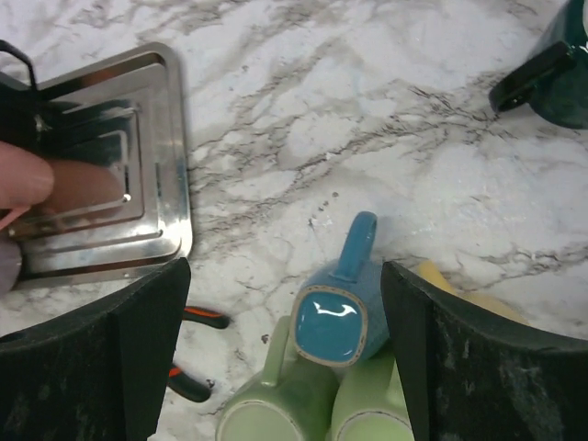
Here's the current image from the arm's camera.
Between saying the dark green mug at x=549, y=82 is on the photo's right and saying it is on the photo's left, which is the mistake, the second or the first?
(A) the second
(B) the first

A

A person stands across from the camera looking straight at it. To that person, is the handle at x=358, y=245 on the right or left side of the dark green mug at x=549, y=82?
(A) right
(B) left

A

